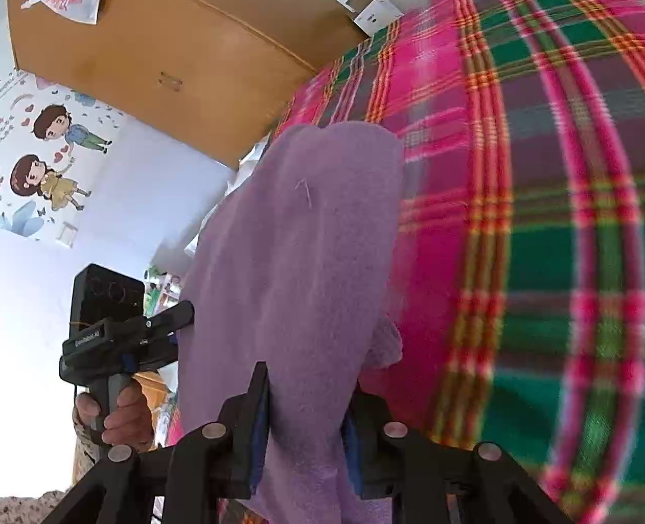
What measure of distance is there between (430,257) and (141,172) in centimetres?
151.3

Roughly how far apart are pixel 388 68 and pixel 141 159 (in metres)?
1.38

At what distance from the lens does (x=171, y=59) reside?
2.868 ft

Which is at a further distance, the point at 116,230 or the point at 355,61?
the point at 116,230

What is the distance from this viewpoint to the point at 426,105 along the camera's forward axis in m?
0.24

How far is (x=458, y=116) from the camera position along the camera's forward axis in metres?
0.21

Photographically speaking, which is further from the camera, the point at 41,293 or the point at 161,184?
the point at 161,184

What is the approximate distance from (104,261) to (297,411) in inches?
56.86

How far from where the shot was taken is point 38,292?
94.6 cm

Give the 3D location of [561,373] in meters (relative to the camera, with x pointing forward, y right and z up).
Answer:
(0.096, 0.101, -0.043)

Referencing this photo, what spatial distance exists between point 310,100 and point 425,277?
45.2 centimetres

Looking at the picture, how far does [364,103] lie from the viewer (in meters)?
0.34

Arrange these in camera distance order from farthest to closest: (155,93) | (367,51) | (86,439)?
1. (155,93)
2. (367,51)
3. (86,439)

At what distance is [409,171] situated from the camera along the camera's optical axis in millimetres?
228

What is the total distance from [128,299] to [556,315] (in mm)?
369

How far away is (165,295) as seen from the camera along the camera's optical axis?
1.11 meters

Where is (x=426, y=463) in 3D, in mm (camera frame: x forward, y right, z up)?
(61, 26, -47)

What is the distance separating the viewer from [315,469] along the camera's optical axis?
88mm

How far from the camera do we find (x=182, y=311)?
8.52 inches

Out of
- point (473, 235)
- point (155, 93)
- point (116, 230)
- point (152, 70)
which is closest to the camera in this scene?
point (473, 235)

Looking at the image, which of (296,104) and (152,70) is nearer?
(296,104)

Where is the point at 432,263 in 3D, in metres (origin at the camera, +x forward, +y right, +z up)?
(0.178, 0.065, 0.000)

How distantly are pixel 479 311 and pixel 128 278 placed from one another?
0.34 meters
